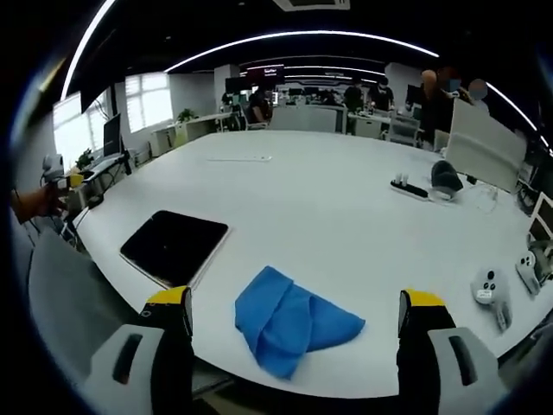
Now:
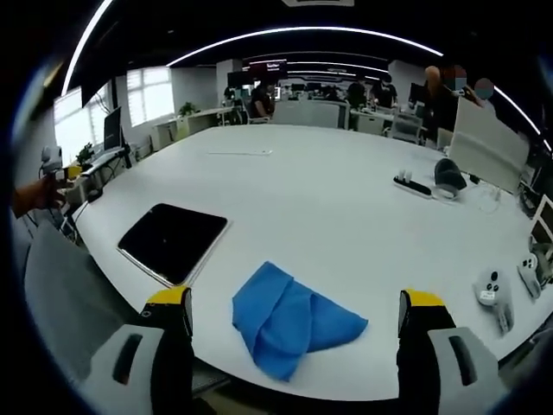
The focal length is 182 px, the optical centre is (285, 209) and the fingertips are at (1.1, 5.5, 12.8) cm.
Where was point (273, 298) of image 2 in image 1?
[274, 301]
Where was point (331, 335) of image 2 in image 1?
[330, 336]
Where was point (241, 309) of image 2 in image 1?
[243, 312]
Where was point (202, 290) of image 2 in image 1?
[205, 295]
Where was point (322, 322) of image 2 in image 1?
[321, 322]
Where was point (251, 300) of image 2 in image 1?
[253, 303]
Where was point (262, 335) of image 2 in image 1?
[264, 335]
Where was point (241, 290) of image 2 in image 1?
[243, 293]
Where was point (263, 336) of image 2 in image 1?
[265, 337]
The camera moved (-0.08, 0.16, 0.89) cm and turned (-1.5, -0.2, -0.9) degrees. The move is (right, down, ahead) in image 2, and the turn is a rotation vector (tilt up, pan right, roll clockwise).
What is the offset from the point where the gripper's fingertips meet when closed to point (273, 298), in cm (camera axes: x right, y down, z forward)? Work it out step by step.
Match in image 1: (274, 301)
Lens distortion: small
With the camera's turn undone = (274, 301) rotated by (1.5, 0.2, 0.9) degrees = (273, 295)
Disparity in y = 295 − 298 = -3 px, too small to triangulate
Depth by eye ≈ 18.6 cm
Right of the camera ≈ -1.3 cm
Down from the camera ≈ 10.0 cm
From the fingertips = (right, down, depth) − fingertips = (-1.3, 10.0, 18.6) − (1.1, 5.5, 12.8) = (-2.4, 4.5, 5.8) cm
Between the fingers? no
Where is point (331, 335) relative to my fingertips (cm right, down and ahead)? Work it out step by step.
Match in image 1: (330, 336)
Lens distortion: too large to triangulate
Depth by eye ≈ 14.7 cm
Right of the camera ≈ 4.6 cm
Down from the camera ≈ 12.8 cm
From the fingertips = (right, down, depth) − fingertips = (4.6, 12.8, 14.7) − (1.1, 5.5, 12.8) = (3.5, 7.3, 1.9) cm
Between the fingers? no
